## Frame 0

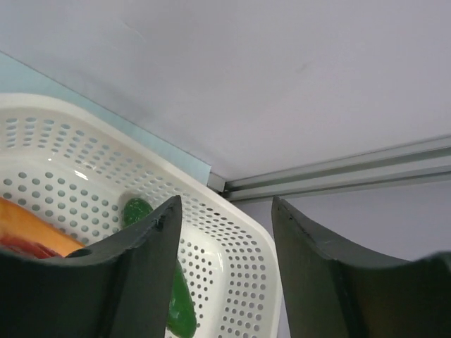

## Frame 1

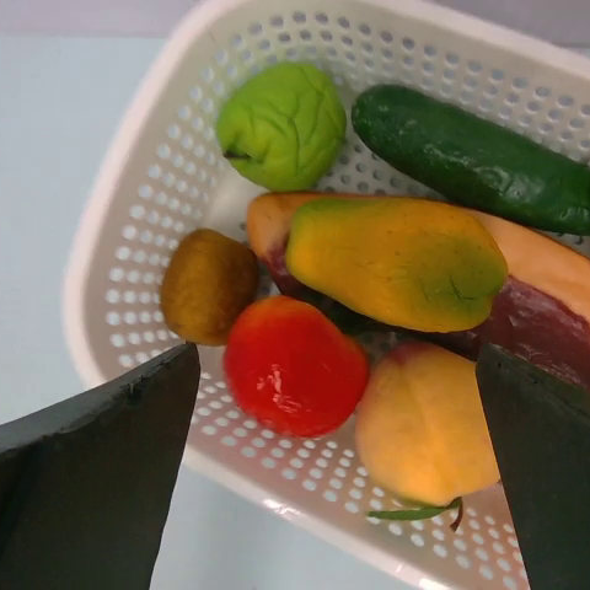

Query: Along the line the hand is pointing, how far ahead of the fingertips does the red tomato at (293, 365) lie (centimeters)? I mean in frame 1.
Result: 4.7cm
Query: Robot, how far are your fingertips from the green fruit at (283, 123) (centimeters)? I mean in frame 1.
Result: 15.3cm
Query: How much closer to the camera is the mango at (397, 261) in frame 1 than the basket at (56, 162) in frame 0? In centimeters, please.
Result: 3.6cm
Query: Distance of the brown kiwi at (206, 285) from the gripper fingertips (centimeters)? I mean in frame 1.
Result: 15.1cm
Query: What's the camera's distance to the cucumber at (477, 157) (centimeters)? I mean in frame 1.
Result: 24.9cm
